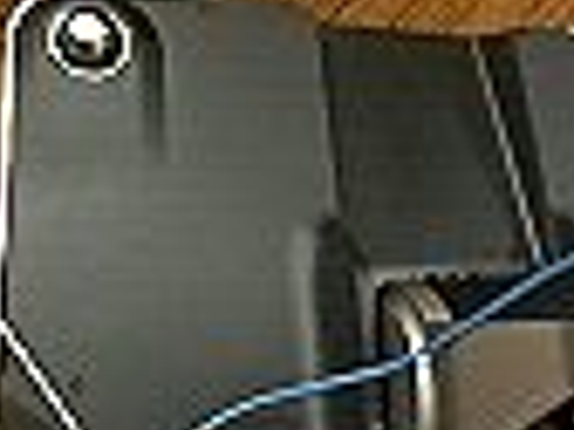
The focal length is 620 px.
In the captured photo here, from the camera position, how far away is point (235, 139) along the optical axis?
447 mm

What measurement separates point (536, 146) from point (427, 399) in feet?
0.854

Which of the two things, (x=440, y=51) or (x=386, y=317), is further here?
(x=440, y=51)

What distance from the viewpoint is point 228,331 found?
16.53 inches

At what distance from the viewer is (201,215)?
0.434 metres

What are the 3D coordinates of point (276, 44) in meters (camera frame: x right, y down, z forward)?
(-0.007, -0.130, 0.473)

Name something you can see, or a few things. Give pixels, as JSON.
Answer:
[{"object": "blue cable", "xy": [495, 310]}]

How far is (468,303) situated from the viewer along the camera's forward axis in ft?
1.263

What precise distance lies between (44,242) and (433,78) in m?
0.344

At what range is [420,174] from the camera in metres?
0.514

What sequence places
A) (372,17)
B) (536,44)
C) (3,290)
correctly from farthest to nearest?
(372,17)
(536,44)
(3,290)

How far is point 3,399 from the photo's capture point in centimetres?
39.2

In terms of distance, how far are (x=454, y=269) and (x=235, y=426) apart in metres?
0.215

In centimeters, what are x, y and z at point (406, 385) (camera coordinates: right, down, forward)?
(7.4, 10.5, 37.6)

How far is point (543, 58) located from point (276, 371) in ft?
1.184

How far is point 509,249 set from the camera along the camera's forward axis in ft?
1.688

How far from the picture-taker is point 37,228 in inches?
16.07

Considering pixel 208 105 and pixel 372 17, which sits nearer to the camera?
pixel 208 105
